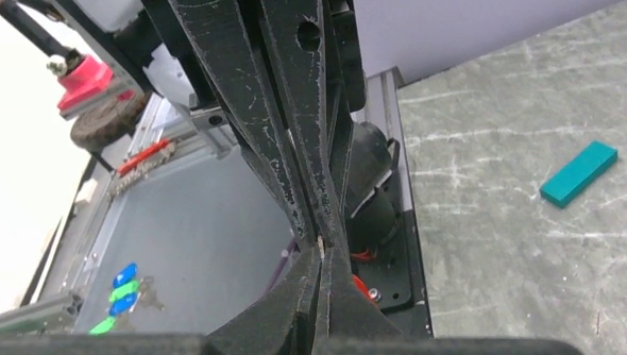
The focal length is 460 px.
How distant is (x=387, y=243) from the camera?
474 mm

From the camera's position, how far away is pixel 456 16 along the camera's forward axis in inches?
24.90

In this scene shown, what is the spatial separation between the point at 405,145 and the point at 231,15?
45.5cm

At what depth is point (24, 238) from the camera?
8.136ft

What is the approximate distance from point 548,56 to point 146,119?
81.4 centimetres

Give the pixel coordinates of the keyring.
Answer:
[320, 242]

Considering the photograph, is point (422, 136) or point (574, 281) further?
point (422, 136)

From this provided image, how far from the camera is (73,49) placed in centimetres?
124.3

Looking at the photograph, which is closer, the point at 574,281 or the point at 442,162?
the point at 574,281

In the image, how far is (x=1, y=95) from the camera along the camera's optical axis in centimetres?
265.9

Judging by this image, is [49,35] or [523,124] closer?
[523,124]

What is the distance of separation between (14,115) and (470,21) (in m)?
2.791

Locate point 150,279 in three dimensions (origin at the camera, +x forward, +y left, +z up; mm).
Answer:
(640, 223, -140)

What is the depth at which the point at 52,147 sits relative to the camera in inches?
111.88

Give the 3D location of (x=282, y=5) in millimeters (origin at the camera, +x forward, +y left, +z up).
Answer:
(145, 9, 53)

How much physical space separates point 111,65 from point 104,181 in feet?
8.613

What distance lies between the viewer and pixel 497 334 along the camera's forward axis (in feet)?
1.206

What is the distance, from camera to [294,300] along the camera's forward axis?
9.7 centimetres
